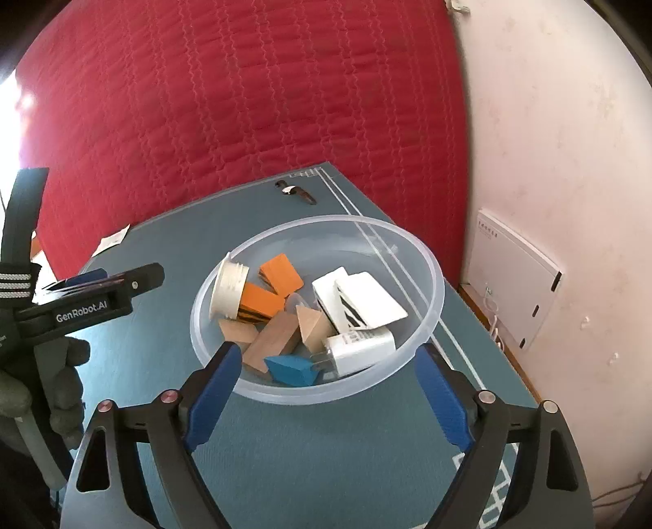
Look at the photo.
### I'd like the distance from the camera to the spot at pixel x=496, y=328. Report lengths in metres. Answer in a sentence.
The range from the camera to the spot at pixel x=496, y=328 is 0.787 m.

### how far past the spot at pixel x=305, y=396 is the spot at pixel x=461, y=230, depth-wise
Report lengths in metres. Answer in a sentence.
The front-to-back separation from the spot at pixel x=305, y=396 back to the spot at pixel x=461, y=230 is 0.736 m.

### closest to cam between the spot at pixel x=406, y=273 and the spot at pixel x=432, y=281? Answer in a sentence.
Looking at the spot at pixel x=406, y=273 and the spot at pixel x=432, y=281, what sits nearer the lens is the spot at pixel x=432, y=281.

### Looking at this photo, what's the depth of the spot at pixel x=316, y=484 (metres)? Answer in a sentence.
The spot at pixel x=316, y=484 appears at a camera distance of 0.116 m.

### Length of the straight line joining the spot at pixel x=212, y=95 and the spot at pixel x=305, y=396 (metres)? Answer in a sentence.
The straight-line distance between the spot at pixel x=212, y=95 and the spot at pixel x=305, y=396 is 0.699 m.

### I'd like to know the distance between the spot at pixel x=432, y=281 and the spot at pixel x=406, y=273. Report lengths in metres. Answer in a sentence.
As the crow flies, the spot at pixel x=432, y=281 to the spot at pixel x=406, y=273 is 0.055 m.

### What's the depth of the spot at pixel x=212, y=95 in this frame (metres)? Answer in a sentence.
Relative to the camera, the spot at pixel x=212, y=95 sits at a depth of 0.478 m.

